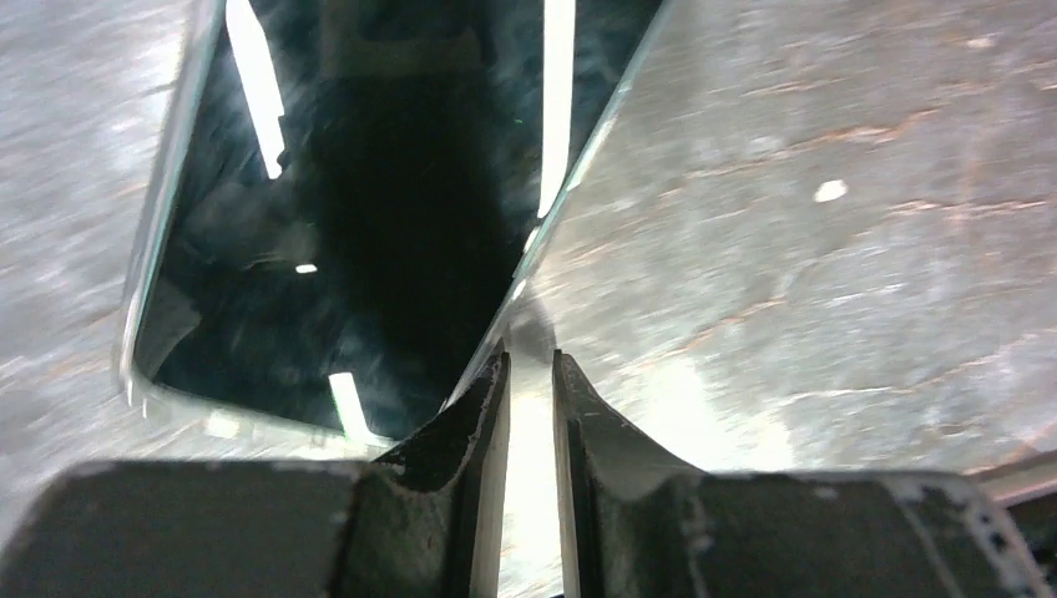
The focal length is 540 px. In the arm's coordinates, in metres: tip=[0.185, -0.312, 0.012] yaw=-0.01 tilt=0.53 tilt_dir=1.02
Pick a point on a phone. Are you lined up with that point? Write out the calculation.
Phone: pixel (387, 127)
Going straight down, the gripper lands at: (525, 359)
Offset right in the image ≈ -0.032 m
Offset up in the image ≈ 0.064 m
Image right, in the arm's axes = (cos(yaw), sin(yaw)) = (cos(-0.01), sin(-0.01)) = (1.000, -0.010)
Image up, in the arm's axes = (-sin(yaw), cos(yaw)) = (0.010, 1.000)
Move = offset right · image right + offset up · image up = -0.032 · (1.000, -0.010) + 0.064 · (0.010, 1.000) = (-0.031, 0.064) m
Target = tip + move = (0.185, -0.312) + (-0.031, 0.064) = (0.154, -0.248) m
Distance to move = √((-0.031)² + 0.064²) = 0.071 m
Lined up (within 0.02 m)? 0.071 ≥ 0.02, so no
